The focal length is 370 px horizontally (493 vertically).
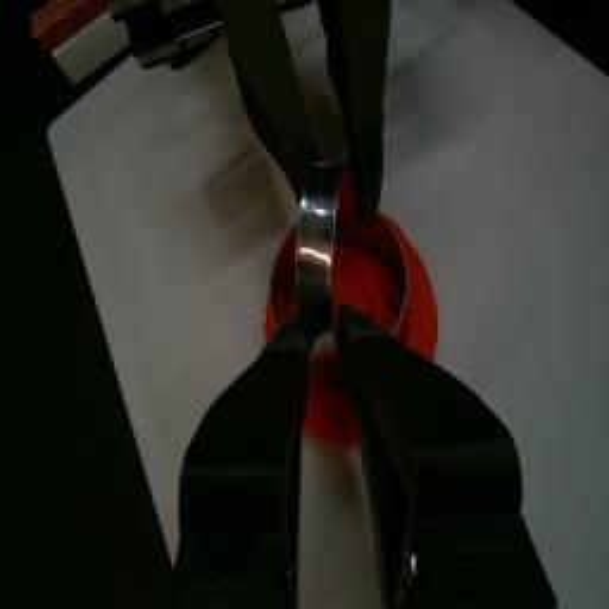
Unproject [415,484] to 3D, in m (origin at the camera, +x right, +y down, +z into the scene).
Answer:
(0.022, 0.026, 0.073)

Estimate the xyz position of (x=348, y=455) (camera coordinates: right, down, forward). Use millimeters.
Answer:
(18, 44, 147)

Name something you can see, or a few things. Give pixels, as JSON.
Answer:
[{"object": "dough", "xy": [410, 305]}]

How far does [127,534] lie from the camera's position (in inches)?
6.12

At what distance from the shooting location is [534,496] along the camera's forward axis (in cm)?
13.0

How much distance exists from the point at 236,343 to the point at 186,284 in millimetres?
38

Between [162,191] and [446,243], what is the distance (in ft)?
0.491

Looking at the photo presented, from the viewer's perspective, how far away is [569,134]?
0.547ft

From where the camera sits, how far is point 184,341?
176mm

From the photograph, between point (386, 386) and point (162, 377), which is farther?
point (162, 377)

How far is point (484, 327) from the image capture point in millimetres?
150

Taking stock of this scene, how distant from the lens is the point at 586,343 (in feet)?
0.461

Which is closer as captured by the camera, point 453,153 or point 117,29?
point 453,153

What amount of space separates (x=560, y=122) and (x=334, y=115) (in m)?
0.106

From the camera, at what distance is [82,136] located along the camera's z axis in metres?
0.234

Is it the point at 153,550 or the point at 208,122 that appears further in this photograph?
the point at 208,122

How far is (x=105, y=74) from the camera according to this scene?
9.82 inches

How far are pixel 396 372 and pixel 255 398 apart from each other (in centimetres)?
3.9
